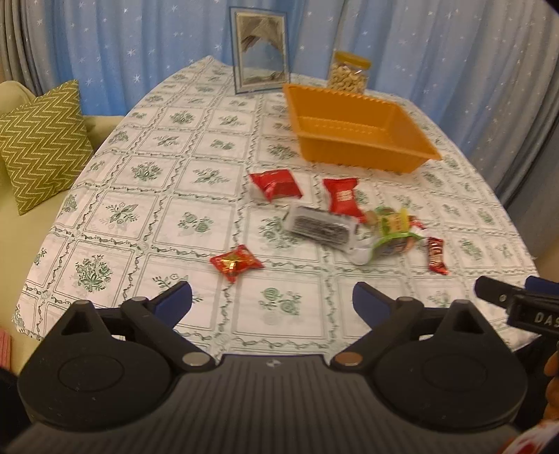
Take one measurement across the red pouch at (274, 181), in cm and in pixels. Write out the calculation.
True span: about 3.7 cm
Opposite edges: (273, 170), (277, 198)
Apparent span = sqrt((277 - 273)^2 + (198 - 170)^2) = 28 px
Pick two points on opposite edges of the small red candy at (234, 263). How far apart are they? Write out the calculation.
True span: about 3.8 cm
Opposite edges: (219, 272), (252, 254)
Apparent span = sqrt((252 - 219)^2 + (272 - 254)^2) = 38 px
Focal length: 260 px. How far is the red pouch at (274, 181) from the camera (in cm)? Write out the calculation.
Depth = focal length * true span / apparent span = 260 * 3.7 / 28 = 34.4 cm
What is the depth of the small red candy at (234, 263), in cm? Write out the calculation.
Depth = focal length * true span / apparent span = 260 * 3.8 / 38 = 26.0 cm
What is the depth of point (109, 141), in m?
0.397
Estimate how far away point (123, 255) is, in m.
0.249
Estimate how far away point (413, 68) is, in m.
0.736
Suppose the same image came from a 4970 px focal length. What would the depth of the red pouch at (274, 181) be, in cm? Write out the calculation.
Depth = focal length * true span / apparent span = 4970 * 3.7 / 28 = 656.8 cm
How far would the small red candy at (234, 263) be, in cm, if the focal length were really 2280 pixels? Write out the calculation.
Depth = focal length * true span / apparent span = 2280 * 3.8 / 38 = 228.0 cm
